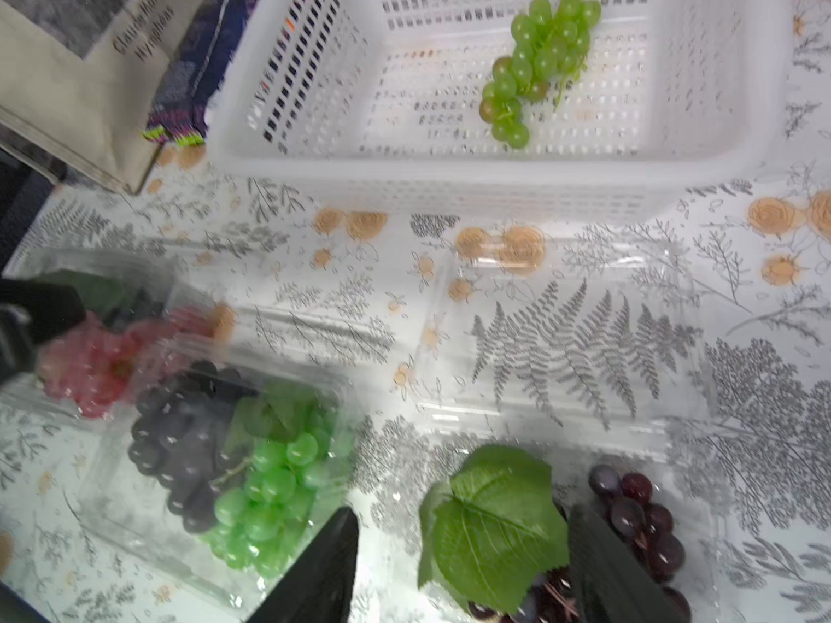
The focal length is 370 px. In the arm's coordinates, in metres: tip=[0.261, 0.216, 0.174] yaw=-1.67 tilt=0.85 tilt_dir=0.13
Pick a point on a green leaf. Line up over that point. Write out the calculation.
Green leaf: at (498, 528)
Spot straight below the gripper: (509, 494)
Offset right in the picture ≈ -0.007 m
Offset up in the picture ≈ -0.015 m
Picture right, in the arm's axes = (cos(yaw), sin(yaw)) = (cos(-1.67), sin(-1.67)) = (-0.099, -0.995)
Picture up, in the arm's axes = (-sin(yaw), cos(yaw)) = (0.995, -0.099)
Move = offset right × picture right + offset up × picture up = -0.007 × (-0.099, -0.995) + (-0.015) × (0.995, -0.099) = (-0.014, 0.008) m
Target = tip + move = (0.261, 0.216) + (-0.014, 0.008) = (0.247, 0.224) m
Distance to move = √((-0.014)² + 0.008²) = 0.016 m
Lined up before the move (within 0.02 m)? 0.016 < 0.02, so yes
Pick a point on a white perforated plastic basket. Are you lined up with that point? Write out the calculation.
White perforated plastic basket: at (360, 71)
Spot straight below the gripper: (509, 494)
Offset right in the picture ≈ -0.138 m
Offset up in the picture ≈ 0.361 m
Picture right, in the arm's axes = (cos(yaw), sin(yaw)) = (cos(-1.67), sin(-1.67)) = (-0.099, -0.995)
Picture up, in the arm's axes = (-sin(yaw), cos(yaw)) = (0.995, -0.099)
Move = offset right × picture right + offset up × picture up = -0.138 × (-0.099, -0.995) + 0.361 × (0.995, -0.099) = (0.373, 0.102) m
Target = tip + move = (0.261, 0.216) + (0.373, 0.102) = (0.634, 0.318) m
Distance to move = √(0.373² + 0.102²) = 0.387 m
Lined up (within 0.02 m)? 0.387 ≥ 0.02, so no
